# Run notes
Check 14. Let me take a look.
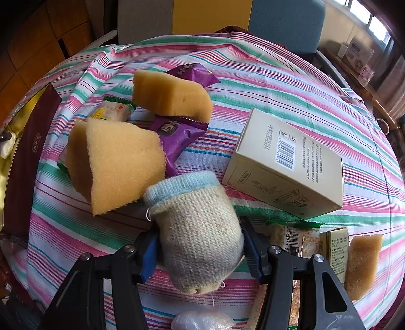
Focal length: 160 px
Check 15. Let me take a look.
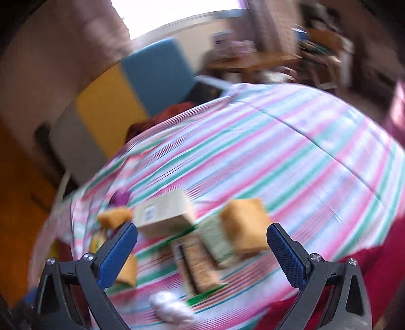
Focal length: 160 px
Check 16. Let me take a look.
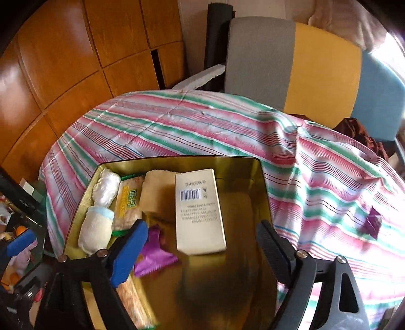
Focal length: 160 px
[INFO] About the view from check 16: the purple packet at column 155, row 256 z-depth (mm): 161
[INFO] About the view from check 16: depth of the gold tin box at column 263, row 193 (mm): 181
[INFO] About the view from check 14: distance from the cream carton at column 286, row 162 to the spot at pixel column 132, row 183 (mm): 98
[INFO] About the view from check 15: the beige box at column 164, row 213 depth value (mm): 223
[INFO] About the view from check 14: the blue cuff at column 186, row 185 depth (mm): 91
